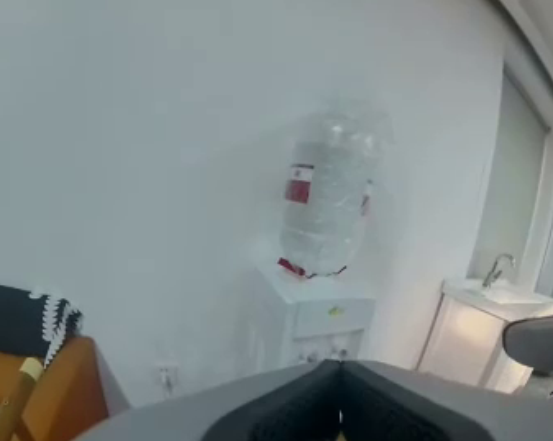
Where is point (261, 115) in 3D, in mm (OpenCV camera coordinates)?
(-55, -338, 788)

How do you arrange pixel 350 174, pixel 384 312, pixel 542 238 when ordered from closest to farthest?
pixel 350 174
pixel 384 312
pixel 542 238

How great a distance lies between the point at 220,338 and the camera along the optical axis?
0.840m

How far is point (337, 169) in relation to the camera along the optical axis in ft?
2.001

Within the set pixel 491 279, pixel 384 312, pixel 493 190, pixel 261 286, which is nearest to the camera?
pixel 261 286

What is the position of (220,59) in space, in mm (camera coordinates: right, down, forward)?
(-192, -501, 729)

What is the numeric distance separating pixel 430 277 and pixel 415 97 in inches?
36.45

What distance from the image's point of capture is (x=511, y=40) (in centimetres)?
119.4

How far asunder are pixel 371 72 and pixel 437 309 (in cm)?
129.6

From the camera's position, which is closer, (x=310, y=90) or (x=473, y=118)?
(x=310, y=90)

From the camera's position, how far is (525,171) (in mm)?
1696

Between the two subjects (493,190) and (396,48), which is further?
(493,190)

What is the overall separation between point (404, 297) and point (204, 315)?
3.012ft

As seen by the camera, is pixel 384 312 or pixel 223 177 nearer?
pixel 223 177

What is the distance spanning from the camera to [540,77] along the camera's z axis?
4.527ft

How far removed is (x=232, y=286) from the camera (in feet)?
2.728

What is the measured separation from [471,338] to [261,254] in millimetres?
1163

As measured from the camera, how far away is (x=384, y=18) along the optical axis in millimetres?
850

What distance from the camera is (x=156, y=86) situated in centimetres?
69.4

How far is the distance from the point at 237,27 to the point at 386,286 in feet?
3.859

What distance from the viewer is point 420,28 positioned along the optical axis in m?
0.909

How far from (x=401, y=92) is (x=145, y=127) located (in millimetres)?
972

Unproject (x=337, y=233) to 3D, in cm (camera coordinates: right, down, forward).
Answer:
(15.6, 3.3, 62.6)
